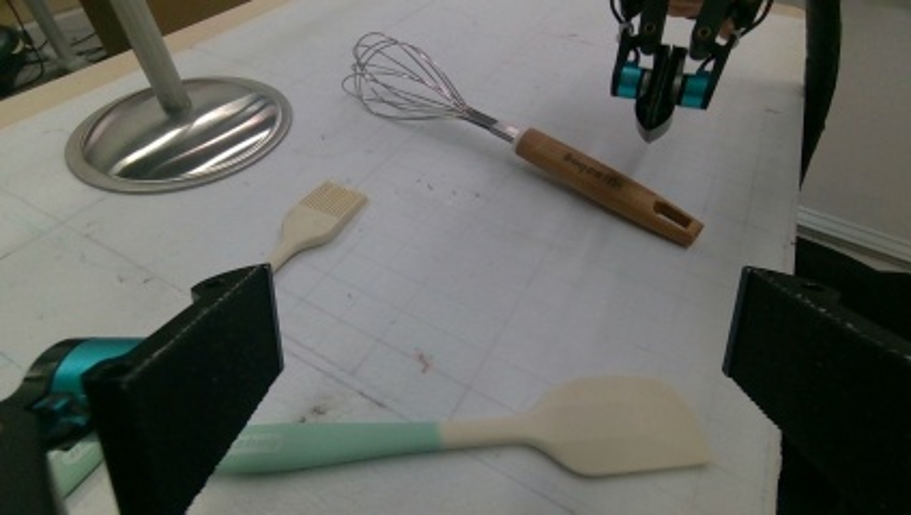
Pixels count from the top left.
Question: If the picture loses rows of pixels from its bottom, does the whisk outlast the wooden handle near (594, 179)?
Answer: Yes

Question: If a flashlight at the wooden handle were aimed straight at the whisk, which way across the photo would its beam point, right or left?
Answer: Left

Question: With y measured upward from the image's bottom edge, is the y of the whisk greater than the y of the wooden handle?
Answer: Yes

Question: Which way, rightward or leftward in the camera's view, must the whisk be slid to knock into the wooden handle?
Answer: Rightward

